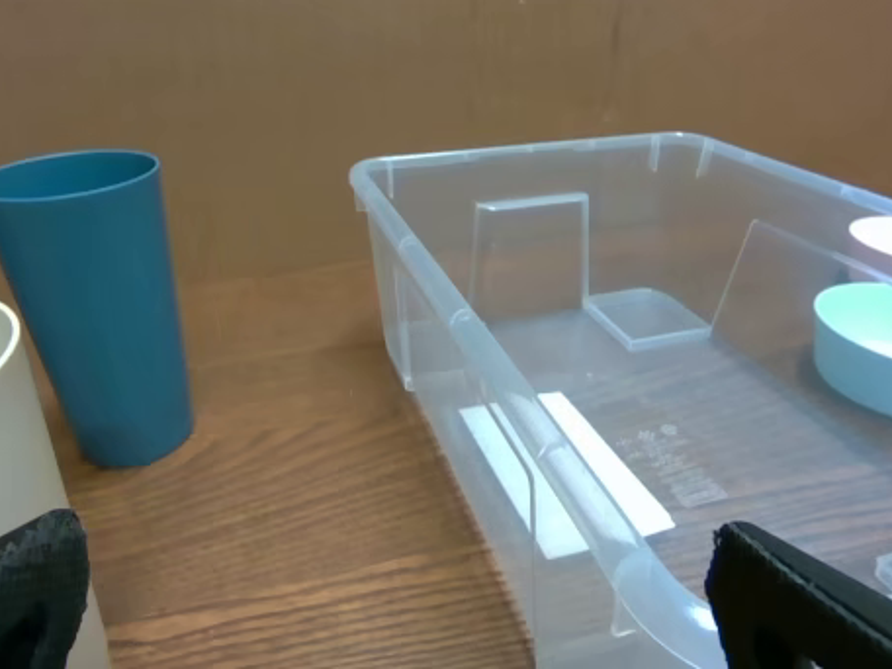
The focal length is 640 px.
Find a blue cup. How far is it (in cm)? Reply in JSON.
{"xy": [69, 206], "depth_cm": 29.0}
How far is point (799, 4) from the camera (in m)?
0.632
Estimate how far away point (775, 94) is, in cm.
67.0
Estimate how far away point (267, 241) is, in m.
0.608
